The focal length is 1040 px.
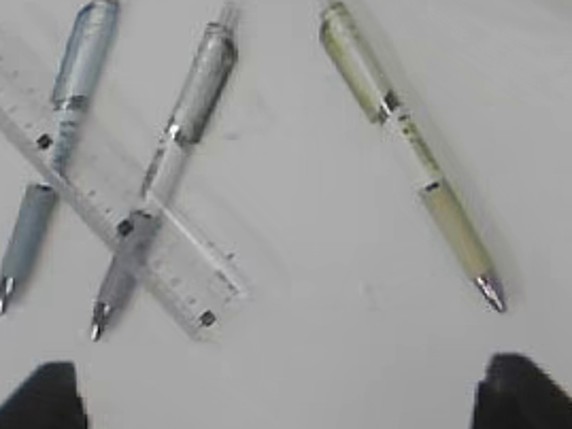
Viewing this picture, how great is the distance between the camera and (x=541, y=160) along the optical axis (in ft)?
1.340

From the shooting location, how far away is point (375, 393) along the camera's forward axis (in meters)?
0.410

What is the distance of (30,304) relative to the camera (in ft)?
1.428

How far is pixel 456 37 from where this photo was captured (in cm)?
41.8

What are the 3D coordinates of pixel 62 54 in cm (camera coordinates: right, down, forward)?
(-9.5, -6.9, 44.3)

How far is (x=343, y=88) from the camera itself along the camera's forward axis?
42.3cm

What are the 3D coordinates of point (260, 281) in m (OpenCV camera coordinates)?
(-0.010, 0.027, 0.421)

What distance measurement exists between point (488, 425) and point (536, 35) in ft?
1.073

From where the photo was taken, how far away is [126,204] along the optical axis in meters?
0.427

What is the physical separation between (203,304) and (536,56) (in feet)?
0.546

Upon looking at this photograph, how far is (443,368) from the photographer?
0.407 meters

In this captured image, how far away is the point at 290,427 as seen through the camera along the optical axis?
1.359ft

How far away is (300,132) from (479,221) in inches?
3.15

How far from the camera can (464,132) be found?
1.358 ft

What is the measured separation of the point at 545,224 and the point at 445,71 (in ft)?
0.237

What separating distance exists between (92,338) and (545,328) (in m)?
0.180

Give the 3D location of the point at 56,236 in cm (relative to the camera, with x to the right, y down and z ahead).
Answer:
(-9.6, 0.9, 43.6)

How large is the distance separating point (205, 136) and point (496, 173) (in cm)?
11.9
